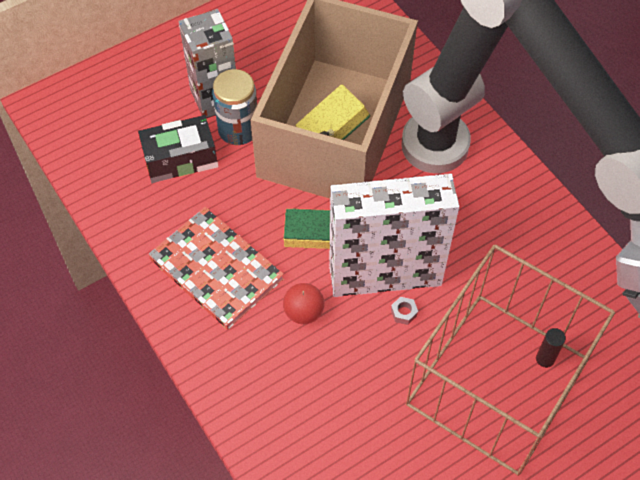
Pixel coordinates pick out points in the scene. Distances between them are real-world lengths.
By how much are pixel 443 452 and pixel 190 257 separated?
1.737 ft

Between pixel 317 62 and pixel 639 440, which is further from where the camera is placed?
pixel 317 62

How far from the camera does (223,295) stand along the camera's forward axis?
1.69 metres

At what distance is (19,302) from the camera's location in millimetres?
2565

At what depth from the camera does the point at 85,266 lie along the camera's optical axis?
99.08 inches

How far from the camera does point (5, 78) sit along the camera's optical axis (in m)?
1.89

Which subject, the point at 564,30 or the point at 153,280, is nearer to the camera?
the point at 564,30

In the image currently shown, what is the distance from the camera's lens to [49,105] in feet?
6.27

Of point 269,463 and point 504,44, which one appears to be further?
point 504,44

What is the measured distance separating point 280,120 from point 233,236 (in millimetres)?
241

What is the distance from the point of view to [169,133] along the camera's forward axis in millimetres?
1797

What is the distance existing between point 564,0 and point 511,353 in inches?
68.78

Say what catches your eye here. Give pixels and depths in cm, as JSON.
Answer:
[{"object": "box", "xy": [391, 234], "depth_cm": 154.8}]

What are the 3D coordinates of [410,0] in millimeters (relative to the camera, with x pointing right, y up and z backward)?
(274, 726, -3083)

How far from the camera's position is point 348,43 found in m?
1.89

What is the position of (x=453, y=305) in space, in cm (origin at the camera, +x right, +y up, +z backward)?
(19.7, -9.7, -150.3)

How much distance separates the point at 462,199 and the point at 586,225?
220mm

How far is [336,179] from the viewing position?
68.76 inches
